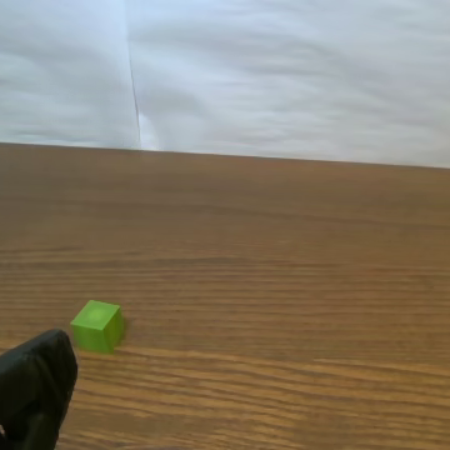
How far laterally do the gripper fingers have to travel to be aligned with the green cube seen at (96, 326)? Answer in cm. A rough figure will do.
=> left: 14 cm
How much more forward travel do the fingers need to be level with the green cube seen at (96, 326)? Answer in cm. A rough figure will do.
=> 13 cm
